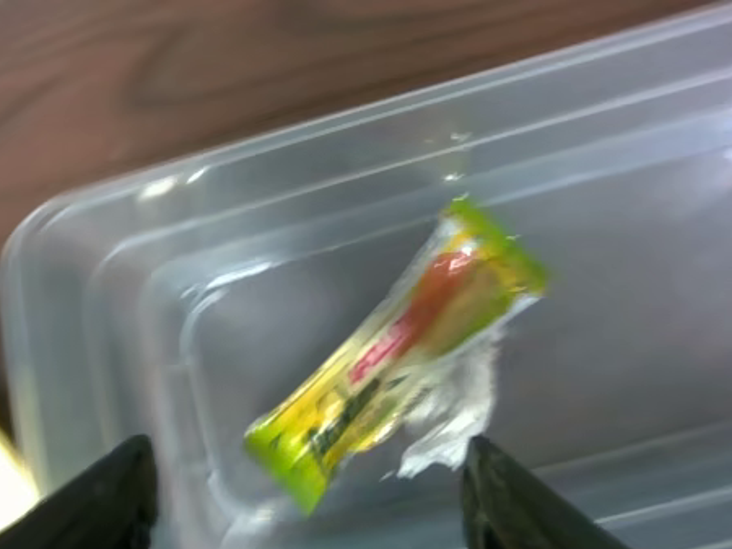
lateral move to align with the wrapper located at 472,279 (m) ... 0.063 right
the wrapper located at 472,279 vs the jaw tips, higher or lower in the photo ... higher
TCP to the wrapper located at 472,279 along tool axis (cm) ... 11.0
